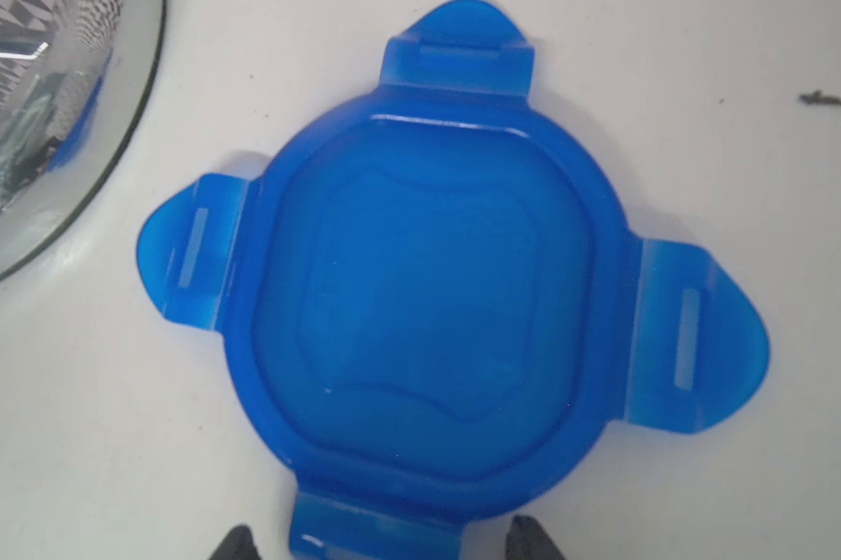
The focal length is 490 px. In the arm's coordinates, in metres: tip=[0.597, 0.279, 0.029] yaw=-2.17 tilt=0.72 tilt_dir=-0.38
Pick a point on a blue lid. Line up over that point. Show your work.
Blue lid: at (434, 293)
Going straight down, the gripper lands at: (354, 550)
Error right in the image ≈ 0.017 m
Error up in the image ≈ 0.048 m
Image right, in the arm's axes = (cos(yaw), sin(yaw)) = (cos(-2.17), sin(-2.17)) = (-0.564, -0.826)
Image up, in the arm's axes = (-sin(yaw), cos(yaw)) = (0.826, -0.564)
Move = error right * image right + error up * image up = 0.017 * (-0.564, -0.826) + 0.048 * (0.826, -0.564) = (0.030, -0.041) m
Goal = tip + move = (0.597, 0.279) + (0.030, -0.041) = (0.627, 0.238) m
Length of the move = sqrt(0.030^2 + (-0.041)^2) = 0.051 m
Lined up to begin with (within 0.02 m)? 0.051 >= 0.02, so no
